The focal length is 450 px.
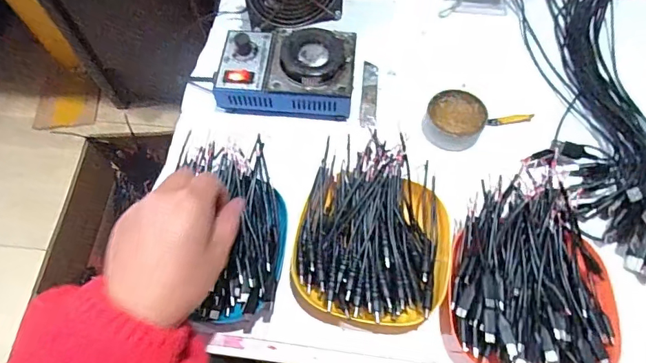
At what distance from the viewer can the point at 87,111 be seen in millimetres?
1159

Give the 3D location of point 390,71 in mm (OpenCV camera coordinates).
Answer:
(80, -132, 535)

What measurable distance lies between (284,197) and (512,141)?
0.258m

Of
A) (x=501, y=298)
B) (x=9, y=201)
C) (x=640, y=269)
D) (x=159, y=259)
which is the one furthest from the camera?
(x=9, y=201)

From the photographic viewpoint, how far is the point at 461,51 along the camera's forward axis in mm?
546

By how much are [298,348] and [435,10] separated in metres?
0.449

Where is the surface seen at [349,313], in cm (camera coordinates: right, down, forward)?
(2.2, 11.0, 37.2)

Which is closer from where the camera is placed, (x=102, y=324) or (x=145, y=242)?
(x=102, y=324)

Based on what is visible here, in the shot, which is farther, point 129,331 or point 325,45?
point 325,45

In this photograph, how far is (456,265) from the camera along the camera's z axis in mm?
387

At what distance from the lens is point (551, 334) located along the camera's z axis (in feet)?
1.171

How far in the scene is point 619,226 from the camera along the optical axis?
427mm

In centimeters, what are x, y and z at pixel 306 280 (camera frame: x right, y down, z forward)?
(-1.5, 8.7, 39.2)

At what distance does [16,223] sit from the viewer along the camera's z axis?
3.616ft

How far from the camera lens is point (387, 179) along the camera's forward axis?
417 mm

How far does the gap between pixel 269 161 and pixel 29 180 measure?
993mm

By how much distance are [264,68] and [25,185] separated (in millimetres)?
961

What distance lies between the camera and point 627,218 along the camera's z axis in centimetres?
42.3

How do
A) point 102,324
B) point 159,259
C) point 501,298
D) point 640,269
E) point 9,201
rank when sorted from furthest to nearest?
point 9,201
point 640,269
point 501,298
point 159,259
point 102,324

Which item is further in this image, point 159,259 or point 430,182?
point 430,182

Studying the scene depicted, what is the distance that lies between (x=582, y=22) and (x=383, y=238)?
1.334ft

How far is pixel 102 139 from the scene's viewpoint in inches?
31.89

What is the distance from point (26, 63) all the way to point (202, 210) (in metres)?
1.143
